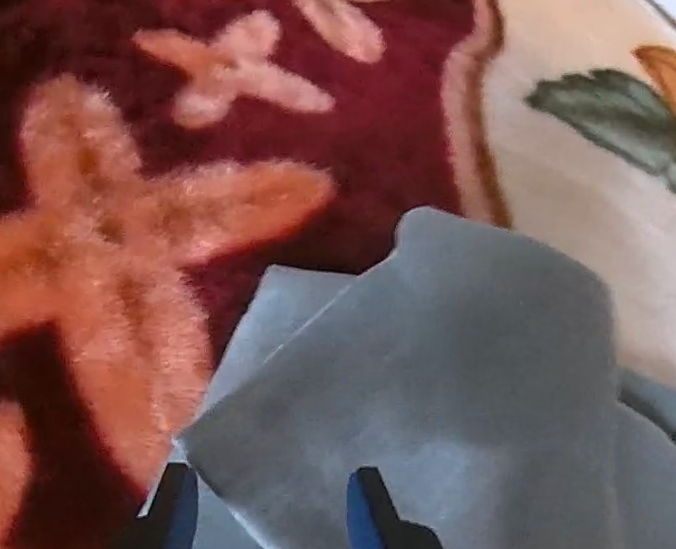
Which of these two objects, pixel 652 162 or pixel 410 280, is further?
pixel 652 162

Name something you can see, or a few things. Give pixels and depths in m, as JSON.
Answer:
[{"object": "flowered blanket", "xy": [88, 244], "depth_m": 0.163}]

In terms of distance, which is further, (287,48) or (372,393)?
(287,48)

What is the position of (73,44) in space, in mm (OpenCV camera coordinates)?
(-119, -114, 205)

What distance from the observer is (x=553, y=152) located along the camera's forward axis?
0.926 ft

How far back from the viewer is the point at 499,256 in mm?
172

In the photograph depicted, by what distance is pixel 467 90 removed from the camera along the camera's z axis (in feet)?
0.945

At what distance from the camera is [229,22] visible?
0.255 metres

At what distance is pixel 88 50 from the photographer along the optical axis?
0.682 feet

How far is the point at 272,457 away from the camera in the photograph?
137mm

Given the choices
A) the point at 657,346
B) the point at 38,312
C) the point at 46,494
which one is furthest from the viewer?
the point at 657,346

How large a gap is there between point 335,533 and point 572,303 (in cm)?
10.9

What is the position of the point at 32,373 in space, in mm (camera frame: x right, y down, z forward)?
(-94, 29, 137)

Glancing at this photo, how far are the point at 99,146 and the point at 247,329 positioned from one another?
9.8 cm

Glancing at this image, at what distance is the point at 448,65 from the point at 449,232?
0.551 ft

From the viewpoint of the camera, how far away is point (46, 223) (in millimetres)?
160

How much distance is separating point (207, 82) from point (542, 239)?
175 millimetres

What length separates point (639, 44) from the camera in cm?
44.6
